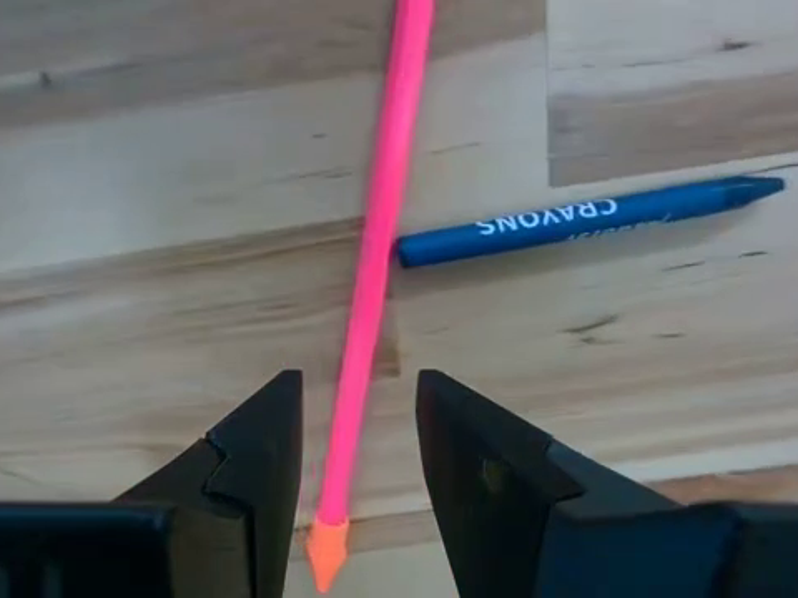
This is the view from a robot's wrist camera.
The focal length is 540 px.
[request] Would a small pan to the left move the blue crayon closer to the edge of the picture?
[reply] Yes.
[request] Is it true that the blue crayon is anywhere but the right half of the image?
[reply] No.
